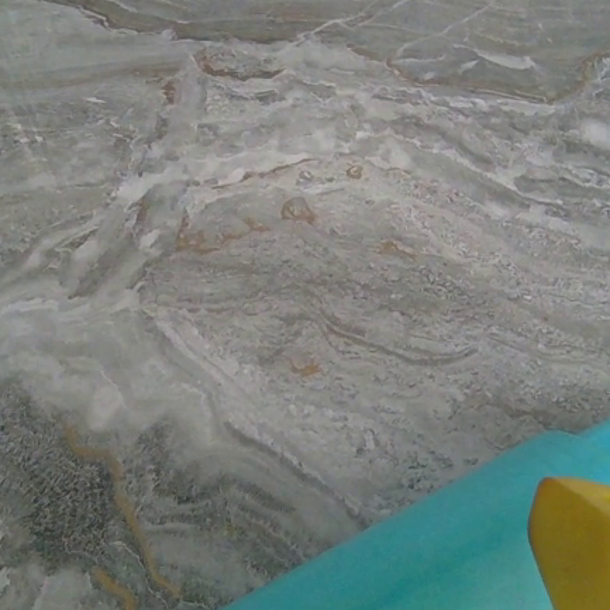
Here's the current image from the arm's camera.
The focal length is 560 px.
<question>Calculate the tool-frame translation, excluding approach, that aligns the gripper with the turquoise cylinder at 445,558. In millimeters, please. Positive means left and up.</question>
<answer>[-41, -24]</answer>
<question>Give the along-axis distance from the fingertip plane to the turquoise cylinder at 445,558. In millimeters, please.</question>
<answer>11</answer>
